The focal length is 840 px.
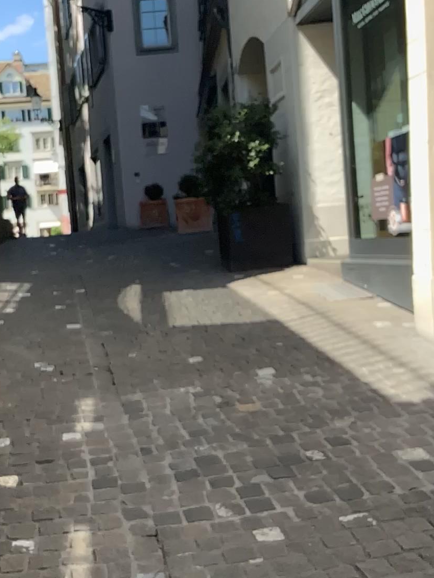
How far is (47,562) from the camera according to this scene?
2.67 meters

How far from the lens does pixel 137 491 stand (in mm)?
3169

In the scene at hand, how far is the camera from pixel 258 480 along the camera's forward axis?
321cm

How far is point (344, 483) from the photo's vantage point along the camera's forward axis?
313 centimetres

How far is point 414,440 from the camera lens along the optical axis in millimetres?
3474

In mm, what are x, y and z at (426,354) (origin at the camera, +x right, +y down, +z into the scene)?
(1120, 351, 4564)

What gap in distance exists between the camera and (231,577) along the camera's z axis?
256cm

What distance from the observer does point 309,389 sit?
13.7 feet

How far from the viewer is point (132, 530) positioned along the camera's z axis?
113 inches

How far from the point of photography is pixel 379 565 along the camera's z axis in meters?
2.56

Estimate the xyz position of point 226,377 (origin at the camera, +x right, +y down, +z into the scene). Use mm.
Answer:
(52, 473, 4463)

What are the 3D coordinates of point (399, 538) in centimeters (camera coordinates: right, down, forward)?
(57, 79, 271)
